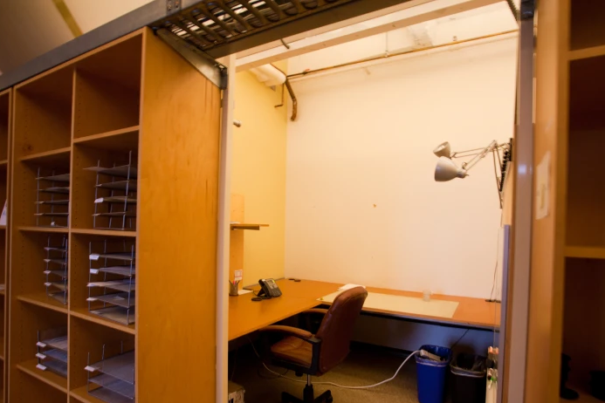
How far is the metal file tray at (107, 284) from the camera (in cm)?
127.6
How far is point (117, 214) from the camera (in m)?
1.307
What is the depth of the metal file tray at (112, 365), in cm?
136.3
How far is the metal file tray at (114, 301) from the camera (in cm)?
129.6
